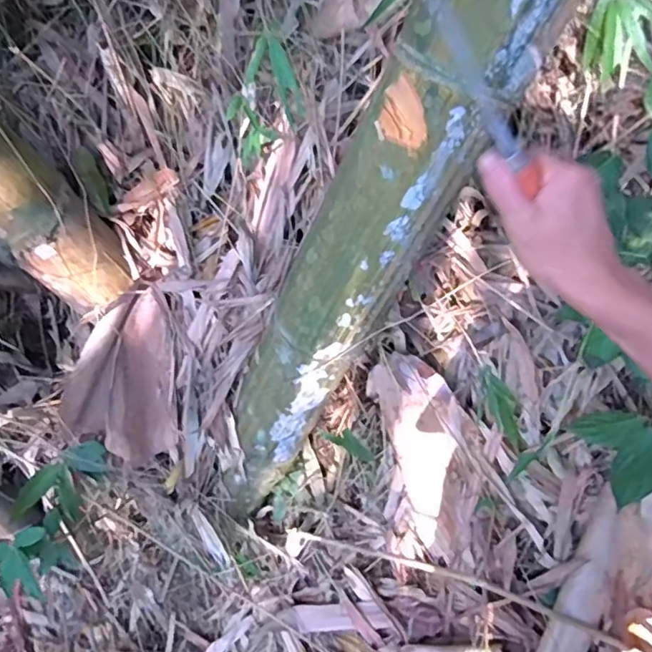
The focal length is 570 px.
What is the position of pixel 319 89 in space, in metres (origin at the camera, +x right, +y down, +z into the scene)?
(-0.011, -0.392, 0.951)

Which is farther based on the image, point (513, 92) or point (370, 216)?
point (370, 216)

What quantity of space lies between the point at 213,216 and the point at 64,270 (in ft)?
0.849

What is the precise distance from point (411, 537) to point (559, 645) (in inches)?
11.09

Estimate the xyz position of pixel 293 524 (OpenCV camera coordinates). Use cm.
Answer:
(-6.4, 38.3, 110.5)

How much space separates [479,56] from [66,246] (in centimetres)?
68.2

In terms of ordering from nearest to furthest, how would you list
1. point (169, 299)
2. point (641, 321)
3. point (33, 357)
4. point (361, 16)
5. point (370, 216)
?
point (641, 321), point (370, 216), point (361, 16), point (169, 299), point (33, 357)

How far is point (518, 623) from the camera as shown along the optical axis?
3.012 ft

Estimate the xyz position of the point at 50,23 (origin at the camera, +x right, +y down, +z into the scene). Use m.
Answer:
(-0.474, -0.521, 0.984)

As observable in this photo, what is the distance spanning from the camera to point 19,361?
1.097 metres

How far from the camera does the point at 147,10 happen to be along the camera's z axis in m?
0.932

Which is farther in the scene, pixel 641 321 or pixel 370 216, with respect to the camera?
pixel 370 216

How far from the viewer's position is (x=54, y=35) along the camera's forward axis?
989mm

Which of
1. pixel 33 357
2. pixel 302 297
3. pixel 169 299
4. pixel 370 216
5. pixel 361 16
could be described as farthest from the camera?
pixel 33 357

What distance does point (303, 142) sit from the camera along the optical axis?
0.920m

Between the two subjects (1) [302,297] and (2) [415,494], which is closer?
(1) [302,297]

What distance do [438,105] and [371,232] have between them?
0.154m

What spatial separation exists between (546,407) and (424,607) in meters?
0.405

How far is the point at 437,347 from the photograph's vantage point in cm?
101.5

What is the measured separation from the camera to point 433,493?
101.0 centimetres

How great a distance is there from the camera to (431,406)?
0.975 metres

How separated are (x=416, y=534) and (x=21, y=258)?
808mm

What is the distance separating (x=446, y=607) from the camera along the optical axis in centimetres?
98.7
